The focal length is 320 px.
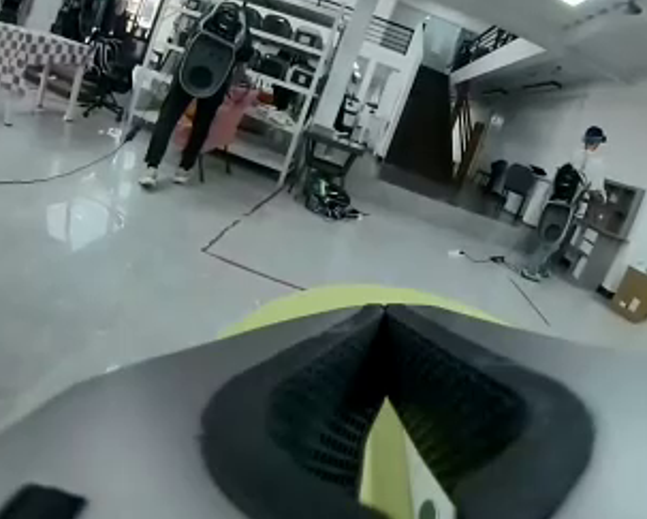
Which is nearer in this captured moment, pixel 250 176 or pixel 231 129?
pixel 231 129

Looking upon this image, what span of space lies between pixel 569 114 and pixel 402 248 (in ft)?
12.016

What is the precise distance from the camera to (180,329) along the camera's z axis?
1299 mm

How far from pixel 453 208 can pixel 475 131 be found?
2.158 m

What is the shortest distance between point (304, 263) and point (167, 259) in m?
0.792

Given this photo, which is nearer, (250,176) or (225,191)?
(225,191)

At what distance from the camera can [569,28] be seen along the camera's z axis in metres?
2.309

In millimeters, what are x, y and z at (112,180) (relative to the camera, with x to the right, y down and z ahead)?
(-1466, -448, 2038)

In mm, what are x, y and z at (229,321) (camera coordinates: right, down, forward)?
(-398, 272, 1436)

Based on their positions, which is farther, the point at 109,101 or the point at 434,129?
the point at 434,129

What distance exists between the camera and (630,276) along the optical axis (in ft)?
8.068

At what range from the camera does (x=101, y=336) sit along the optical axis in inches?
43.69

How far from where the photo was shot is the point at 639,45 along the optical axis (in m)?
1.823

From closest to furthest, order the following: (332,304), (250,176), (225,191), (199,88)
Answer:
(332,304) → (199,88) → (225,191) → (250,176)

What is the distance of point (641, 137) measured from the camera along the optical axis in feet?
7.917

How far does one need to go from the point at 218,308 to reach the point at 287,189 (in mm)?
1903

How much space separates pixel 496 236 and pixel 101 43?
16.468 ft

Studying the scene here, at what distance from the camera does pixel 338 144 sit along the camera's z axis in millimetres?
2820

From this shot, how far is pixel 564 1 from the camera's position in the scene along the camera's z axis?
146.5cm

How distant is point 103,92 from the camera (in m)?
3.009

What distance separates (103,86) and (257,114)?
1.871 m

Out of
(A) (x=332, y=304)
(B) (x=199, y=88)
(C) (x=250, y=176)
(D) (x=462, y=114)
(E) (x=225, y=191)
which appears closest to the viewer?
(A) (x=332, y=304)

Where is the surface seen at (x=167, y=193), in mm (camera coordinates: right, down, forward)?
(-1108, -412, 2198)
